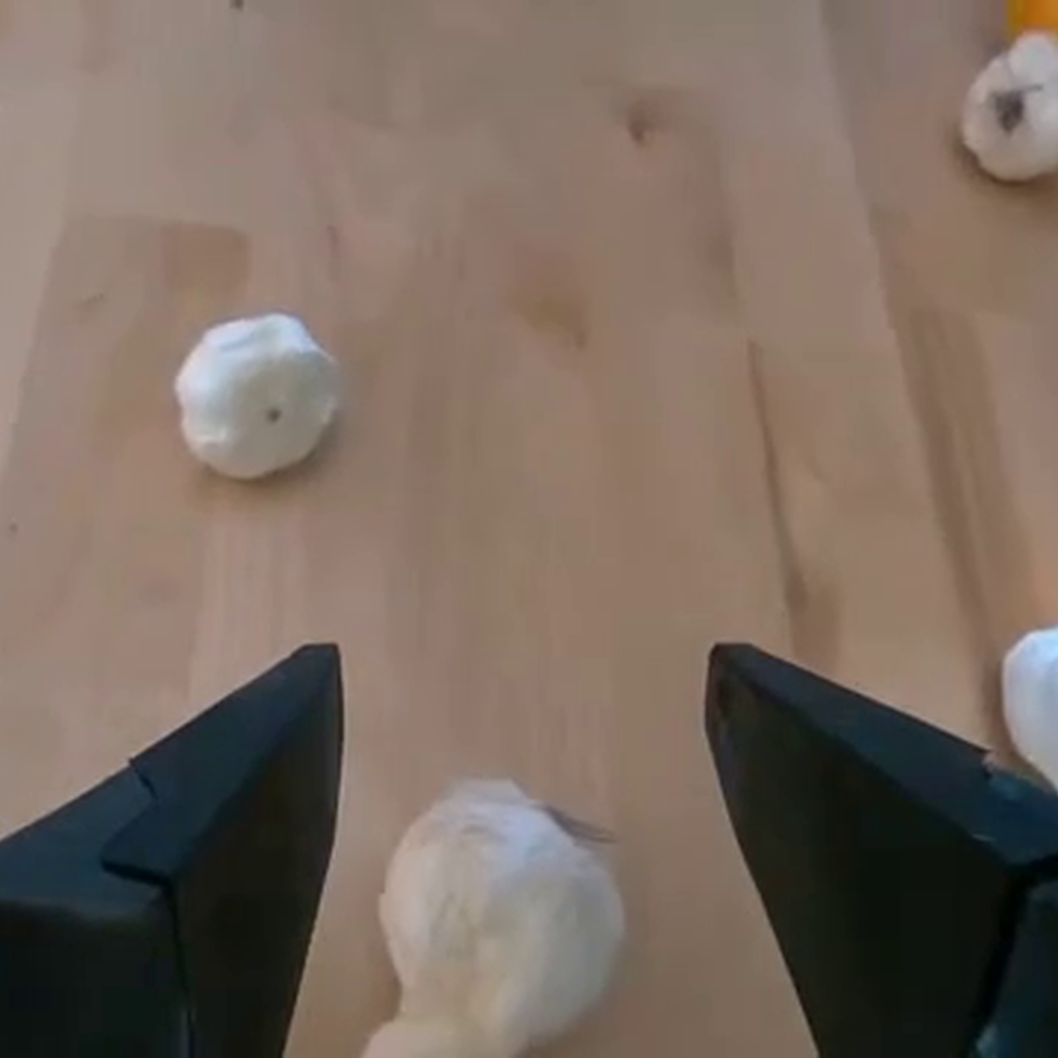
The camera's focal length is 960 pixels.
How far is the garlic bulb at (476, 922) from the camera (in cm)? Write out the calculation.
Physical size ≈ 4.2 cm
Endpoints: (381, 912), (623, 939)
Apparent size = sqrt((623 - 381)^2 + (939 - 912)^2) = 244 px
Depth = focal length * physical size / apparent size = 960 * 4.2 / 244 = 16.5 cm
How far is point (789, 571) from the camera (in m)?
0.235
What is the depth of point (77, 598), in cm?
20.5
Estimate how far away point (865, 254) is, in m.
0.288
